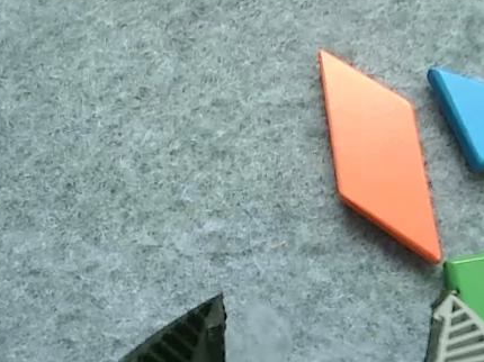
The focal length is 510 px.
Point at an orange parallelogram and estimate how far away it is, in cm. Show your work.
Position in the image: (382, 182)
Edges: (334, 165), (420, 148)
Apparent size = √((420 - 334)² + (165 - 148)²) = 88 px
True size ≈ 2.5 cm
Distance = focal length · true size / apparent size = 510 · 2.5 / 88 = 14.5 cm
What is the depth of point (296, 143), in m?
0.164
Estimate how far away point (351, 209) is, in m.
0.156
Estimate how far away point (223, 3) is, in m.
0.179
